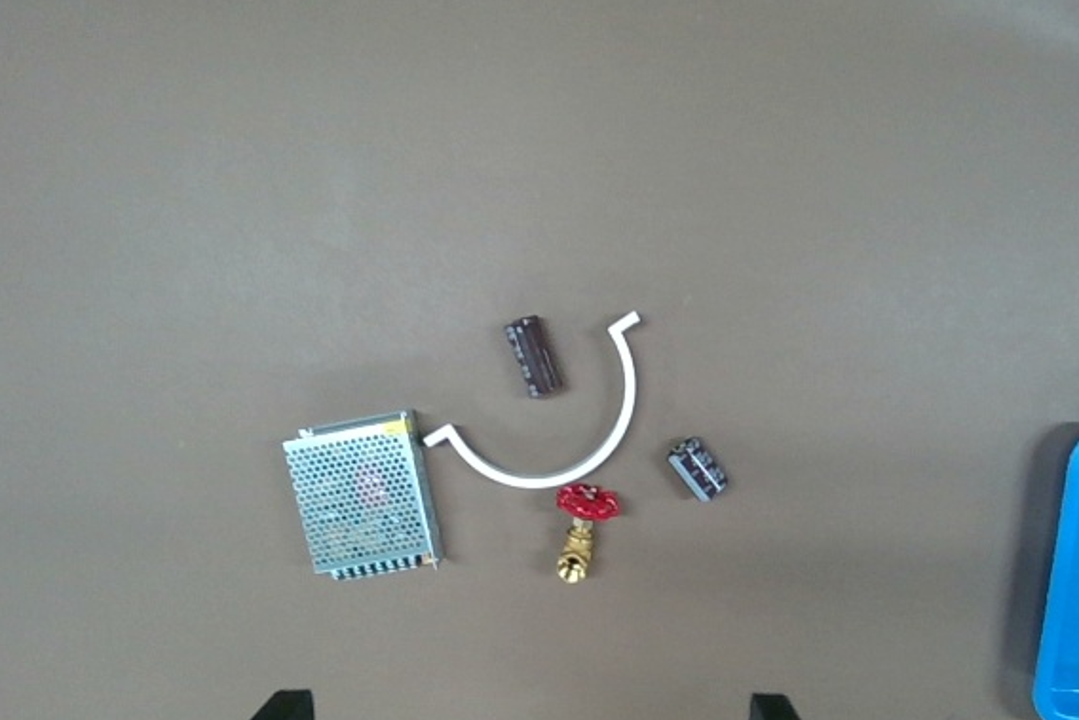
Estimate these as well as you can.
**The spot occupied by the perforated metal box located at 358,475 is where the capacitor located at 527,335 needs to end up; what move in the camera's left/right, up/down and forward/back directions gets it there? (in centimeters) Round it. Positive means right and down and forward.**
-13, 11, 0

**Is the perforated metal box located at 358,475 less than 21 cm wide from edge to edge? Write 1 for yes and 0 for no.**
1

